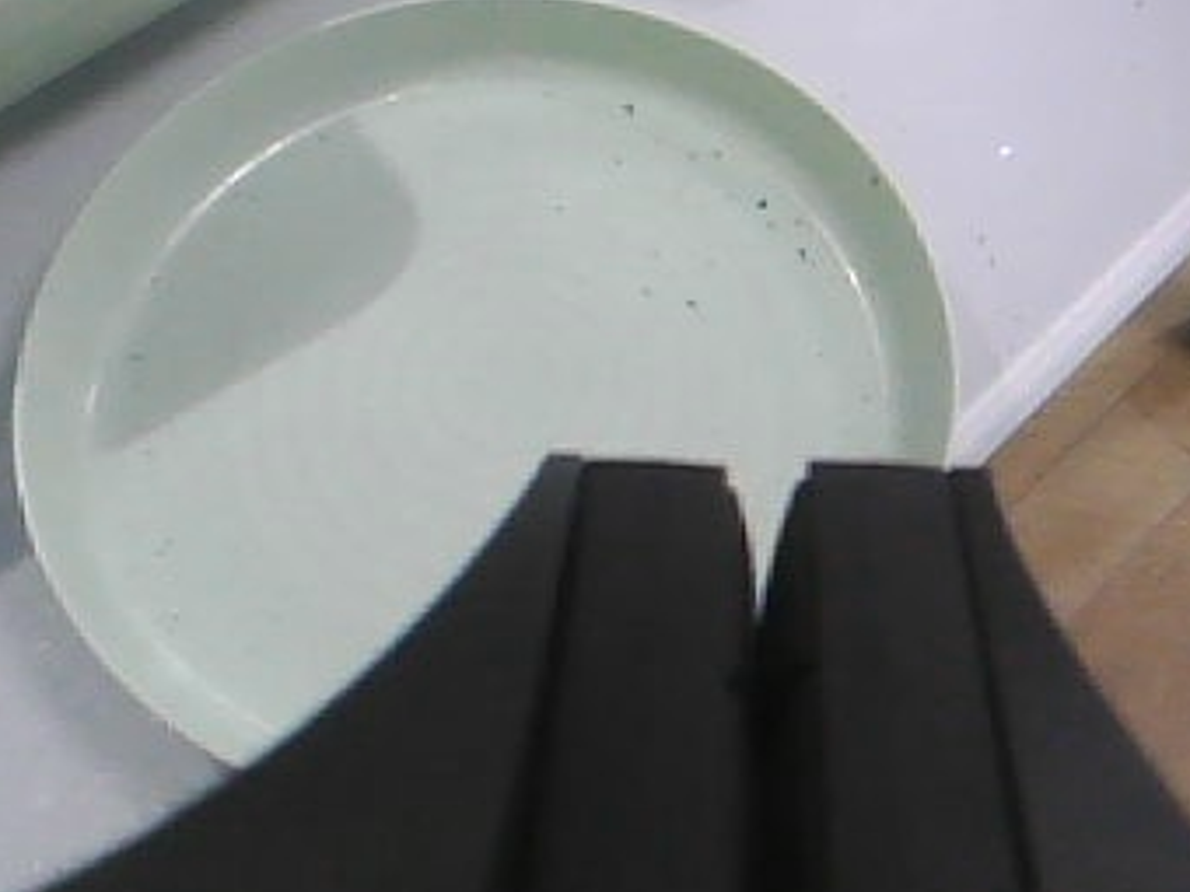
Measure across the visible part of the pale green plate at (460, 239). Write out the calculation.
True size ≈ 18.1 cm
Edges: (23, 492), (873, 168)
Apparent size = √((873 - 23)² + (492 - 168)²) = 910 px
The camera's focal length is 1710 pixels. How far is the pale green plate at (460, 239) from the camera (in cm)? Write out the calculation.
Distance from the camera = focal length · true size / apparent size = 1710 · 18.1 / 910 = 34.0 cm
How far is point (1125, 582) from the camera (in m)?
1.171
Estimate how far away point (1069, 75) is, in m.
0.424
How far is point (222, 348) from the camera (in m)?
0.354
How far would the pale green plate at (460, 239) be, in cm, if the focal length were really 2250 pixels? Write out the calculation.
Distance from the camera = focal length · true size / apparent size = 2250 · 18.1 / 910 = 44.8 cm
